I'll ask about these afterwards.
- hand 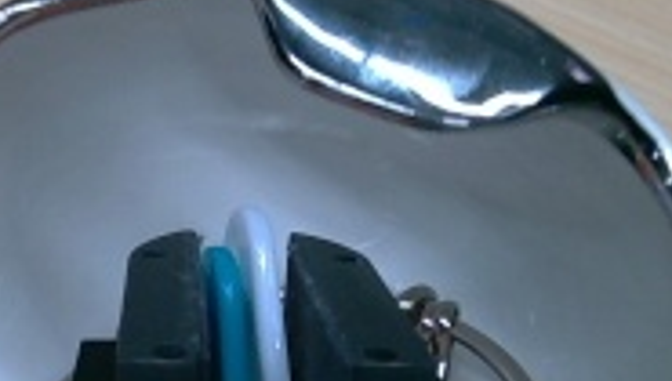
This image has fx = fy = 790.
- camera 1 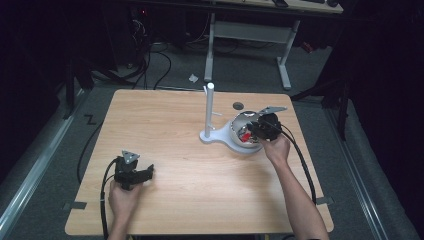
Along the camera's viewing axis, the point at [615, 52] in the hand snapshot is 11.5 inches out.
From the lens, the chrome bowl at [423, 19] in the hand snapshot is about 4.1 inches away.
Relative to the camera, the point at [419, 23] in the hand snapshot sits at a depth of 4.1 inches.
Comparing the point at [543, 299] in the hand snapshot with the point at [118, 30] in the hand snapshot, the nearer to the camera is the point at [118, 30] in the hand snapshot.
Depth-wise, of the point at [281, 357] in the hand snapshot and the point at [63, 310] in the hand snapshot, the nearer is the point at [281, 357] in the hand snapshot.
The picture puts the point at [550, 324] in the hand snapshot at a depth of 5.8 inches.
